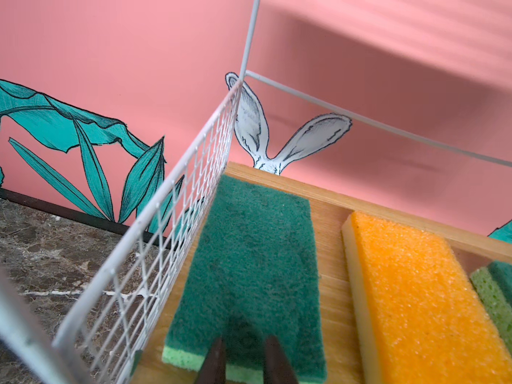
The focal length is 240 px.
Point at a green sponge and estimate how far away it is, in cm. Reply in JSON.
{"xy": [250, 296], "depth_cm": 11.7}
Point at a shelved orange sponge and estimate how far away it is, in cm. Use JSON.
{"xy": [445, 382], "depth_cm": 10.9}
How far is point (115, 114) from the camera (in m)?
0.350
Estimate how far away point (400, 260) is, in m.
0.155
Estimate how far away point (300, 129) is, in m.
0.325
